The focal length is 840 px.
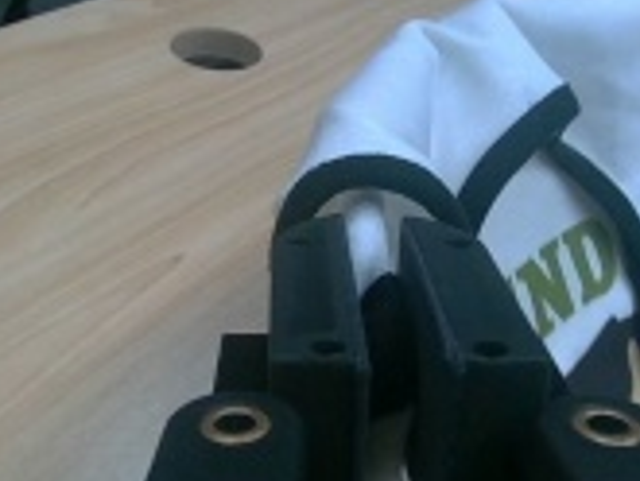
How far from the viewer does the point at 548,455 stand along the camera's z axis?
0.219 feet

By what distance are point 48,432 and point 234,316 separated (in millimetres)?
76

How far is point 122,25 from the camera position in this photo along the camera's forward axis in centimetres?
45.8

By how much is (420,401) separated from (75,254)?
0.805 feet

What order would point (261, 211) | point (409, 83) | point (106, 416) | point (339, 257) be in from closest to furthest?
point (339, 257), point (409, 83), point (106, 416), point (261, 211)

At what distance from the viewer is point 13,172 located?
34.1cm

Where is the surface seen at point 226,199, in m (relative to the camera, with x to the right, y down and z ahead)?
(-0.039, -0.017, 0.350)

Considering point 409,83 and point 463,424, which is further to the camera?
point 409,83

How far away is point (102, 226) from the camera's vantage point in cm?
32.4

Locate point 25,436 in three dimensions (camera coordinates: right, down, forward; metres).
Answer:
(-0.086, 0.057, 0.244)

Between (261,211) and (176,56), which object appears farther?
(176,56)

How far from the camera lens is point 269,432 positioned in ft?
0.224

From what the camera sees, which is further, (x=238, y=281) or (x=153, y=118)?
(x=153, y=118)

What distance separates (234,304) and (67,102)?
152 millimetres

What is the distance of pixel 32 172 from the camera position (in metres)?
0.343

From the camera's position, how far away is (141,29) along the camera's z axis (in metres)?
0.459

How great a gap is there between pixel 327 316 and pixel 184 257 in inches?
9.48

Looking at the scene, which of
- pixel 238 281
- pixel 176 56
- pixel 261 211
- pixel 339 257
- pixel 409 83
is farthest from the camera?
pixel 176 56

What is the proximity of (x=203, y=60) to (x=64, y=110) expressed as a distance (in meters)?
0.089

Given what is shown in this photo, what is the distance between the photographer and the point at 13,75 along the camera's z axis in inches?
15.75

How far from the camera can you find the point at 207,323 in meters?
0.292

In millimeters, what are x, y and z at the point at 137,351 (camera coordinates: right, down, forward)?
(-60, 36, 278)

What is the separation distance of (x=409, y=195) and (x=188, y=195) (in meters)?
0.229
